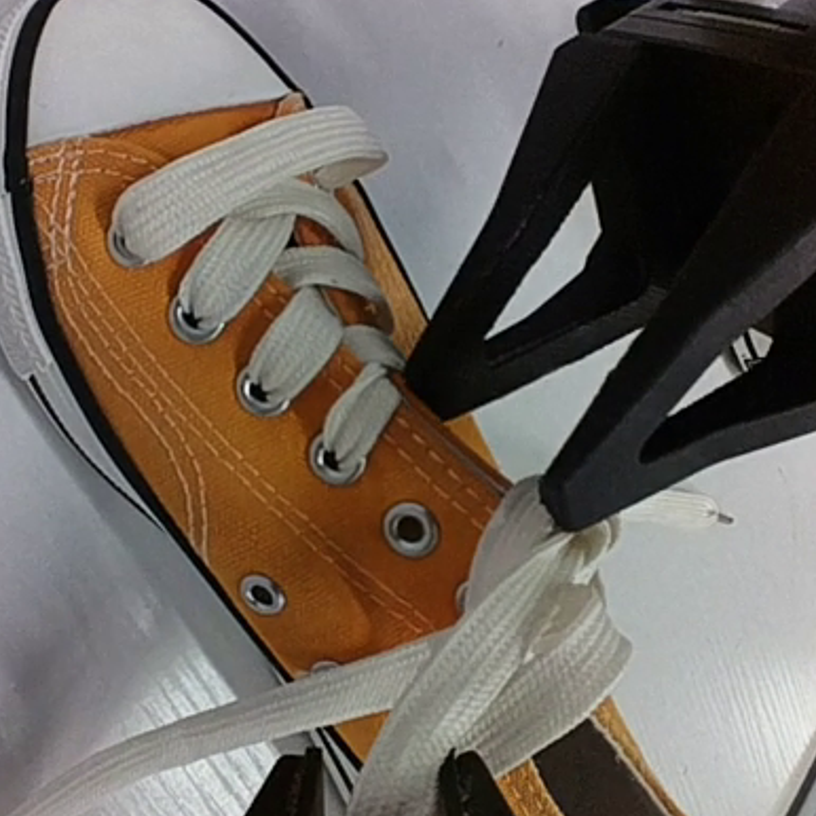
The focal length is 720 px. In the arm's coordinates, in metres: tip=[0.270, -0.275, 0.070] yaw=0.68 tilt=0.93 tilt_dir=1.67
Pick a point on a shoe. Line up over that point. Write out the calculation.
Shoe: at (201, 303)
Going straight down, the gripper lands at: (390, 776)
Gap right in the picture ≈ -0.024 m
Gap up in the picture ≈ 0.074 m
Picture right, in the arm's axes = (cos(yaw), sin(yaw)) = (cos(0.68), sin(0.68)) = (0.778, 0.629)
Picture up, in the arm's axes = (-sin(yaw), cos(yaw)) = (-0.629, 0.778)
Move = gap right · picture right + gap up · picture up = -0.024 · (0.778, 0.629) + 0.074 · (-0.629, 0.778) = (-0.065, 0.042) m
Target = tip + move = (0.270, -0.275) + (-0.065, 0.042) = (0.205, -0.233) m
Length of the move = √((-0.065)² + 0.042²) = 0.077 m
Already lined up (within 0.02 m)? 0.077 ≥ 0.02, so no
